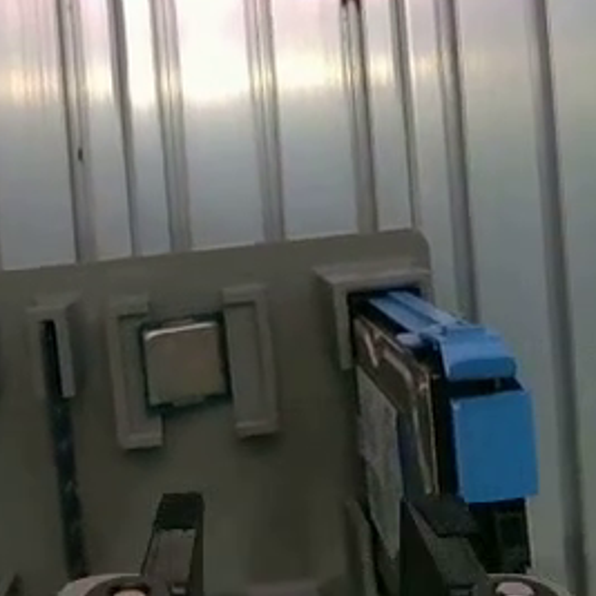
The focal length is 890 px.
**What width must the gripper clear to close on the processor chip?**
Roughly 31 mm

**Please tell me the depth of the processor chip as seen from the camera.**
Roughly 356 mm

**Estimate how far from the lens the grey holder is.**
Roughly 366 mm

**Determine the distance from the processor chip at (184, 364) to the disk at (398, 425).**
Roughly 120 mm

